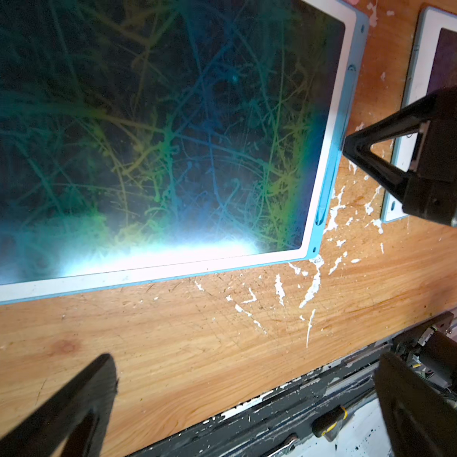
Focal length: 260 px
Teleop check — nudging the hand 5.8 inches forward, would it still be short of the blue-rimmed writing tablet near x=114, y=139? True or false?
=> false
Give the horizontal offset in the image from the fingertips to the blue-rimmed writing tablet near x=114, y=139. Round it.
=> 3 inches to the left, approximately.
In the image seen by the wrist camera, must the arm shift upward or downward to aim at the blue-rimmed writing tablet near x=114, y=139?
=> Head up to aim at the blue-rimmed writing tablet near x=114, y=139.
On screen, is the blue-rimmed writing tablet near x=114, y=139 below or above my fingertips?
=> The blue-rimmed writing tablet near x=114, y=139 appears above the fingertips in the image.
